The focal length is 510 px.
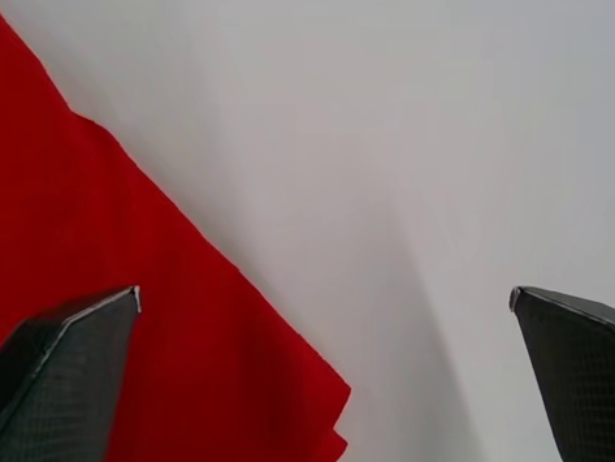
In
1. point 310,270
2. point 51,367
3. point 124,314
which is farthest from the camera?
point 310,270

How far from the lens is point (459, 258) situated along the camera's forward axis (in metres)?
0.135

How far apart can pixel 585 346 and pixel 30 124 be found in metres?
0.138

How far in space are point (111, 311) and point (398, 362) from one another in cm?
6.9

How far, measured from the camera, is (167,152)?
143 millimetres

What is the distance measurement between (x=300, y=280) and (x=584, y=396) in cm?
7.2

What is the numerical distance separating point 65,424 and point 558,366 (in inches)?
3.01

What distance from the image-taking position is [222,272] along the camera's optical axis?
0.418 ft

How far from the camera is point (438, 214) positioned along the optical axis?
0.460 feet

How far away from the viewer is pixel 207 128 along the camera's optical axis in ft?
0.482

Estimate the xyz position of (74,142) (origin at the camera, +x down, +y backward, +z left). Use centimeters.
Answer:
(-2.3, -13.4, 6.2)

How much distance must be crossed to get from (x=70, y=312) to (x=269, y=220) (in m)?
0.069

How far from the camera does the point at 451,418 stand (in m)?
0.119

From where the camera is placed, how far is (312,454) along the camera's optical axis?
0.113 meters

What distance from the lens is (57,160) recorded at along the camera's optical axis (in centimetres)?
13.2

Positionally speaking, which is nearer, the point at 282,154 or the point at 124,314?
the point at 124,314

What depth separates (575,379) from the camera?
0.078 meters

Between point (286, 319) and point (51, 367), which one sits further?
point (286, 319)

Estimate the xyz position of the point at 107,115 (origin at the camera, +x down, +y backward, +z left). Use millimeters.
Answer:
(-33, -147, 58)

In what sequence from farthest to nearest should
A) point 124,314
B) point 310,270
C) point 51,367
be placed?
point 310,270 > point 124,314 > point 51,367

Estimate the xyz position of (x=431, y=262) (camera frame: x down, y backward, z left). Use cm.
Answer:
(0.8, -13.5, -3.3)

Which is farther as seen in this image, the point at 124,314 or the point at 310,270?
the point at 310,270

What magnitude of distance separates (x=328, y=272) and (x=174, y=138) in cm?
5.8
